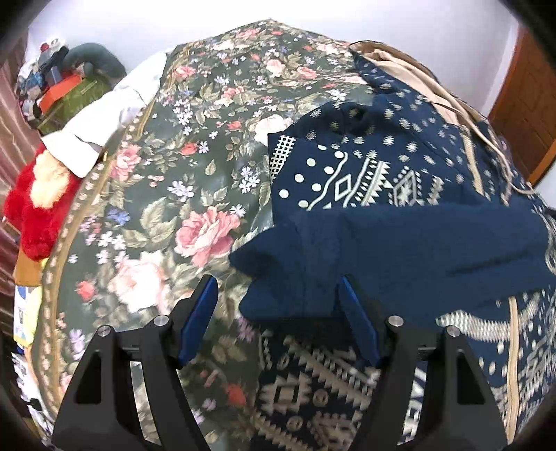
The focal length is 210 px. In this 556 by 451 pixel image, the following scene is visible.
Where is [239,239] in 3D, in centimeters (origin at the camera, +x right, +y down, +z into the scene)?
(-3.6, 1.4, 19.4)

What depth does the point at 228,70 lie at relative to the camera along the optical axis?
33.1cm

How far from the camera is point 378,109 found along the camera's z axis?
17.5 centimetres

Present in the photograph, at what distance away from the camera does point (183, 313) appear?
0.076 m

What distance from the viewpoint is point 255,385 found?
5.25 inches

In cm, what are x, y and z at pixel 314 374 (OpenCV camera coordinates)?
(2.6, 10.9, 12.5)

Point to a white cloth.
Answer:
(104, 118)

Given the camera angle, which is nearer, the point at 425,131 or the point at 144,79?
the point at 425,131

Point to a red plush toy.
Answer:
(38, 208)

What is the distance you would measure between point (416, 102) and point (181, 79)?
40.2 centimetres

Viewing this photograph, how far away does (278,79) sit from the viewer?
356 mm

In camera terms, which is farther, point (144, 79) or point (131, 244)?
point (144, 79)

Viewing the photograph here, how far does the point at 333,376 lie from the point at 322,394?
0.016m

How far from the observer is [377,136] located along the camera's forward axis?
0.623 feet

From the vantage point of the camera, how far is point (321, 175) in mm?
182

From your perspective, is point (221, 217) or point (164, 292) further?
point (221, 217)

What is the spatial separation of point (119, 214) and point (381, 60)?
19.65 inches

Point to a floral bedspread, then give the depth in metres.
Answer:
[181,180], 0.212 metres

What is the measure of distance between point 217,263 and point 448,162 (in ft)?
0.856

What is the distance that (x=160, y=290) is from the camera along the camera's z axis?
0.156 m
